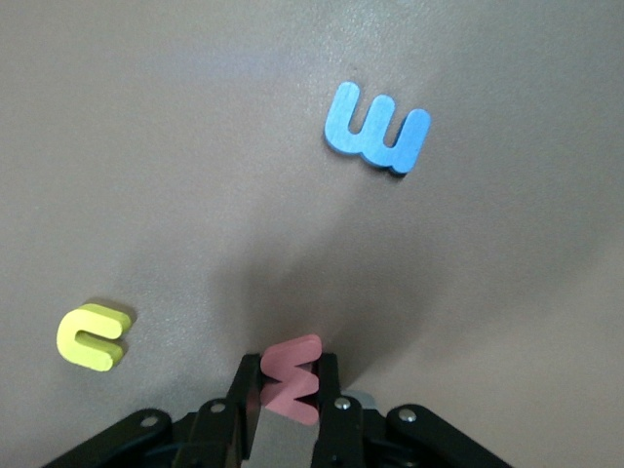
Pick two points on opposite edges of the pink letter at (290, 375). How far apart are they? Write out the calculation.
Real size ≈ 3.2 cm
Endpoints: (288, 417), (292, 339)
Size in pixels = √((292 − 288)² + (417 − 339)²) = 78 px
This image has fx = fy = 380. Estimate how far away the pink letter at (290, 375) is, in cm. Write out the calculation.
Distance from the camera = focal length × real size ÷ size in pixels = 380 × 3.2 ÷ 78 = 15.6 cm
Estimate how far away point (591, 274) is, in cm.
15.2
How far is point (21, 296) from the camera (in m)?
0.155
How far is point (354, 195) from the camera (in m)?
0.149
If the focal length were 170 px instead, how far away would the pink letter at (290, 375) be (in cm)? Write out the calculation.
Distance from the camera = focal length × real size ÷ size in pixels = 170 × 3.2 ÷ 78 = 7.0 cm
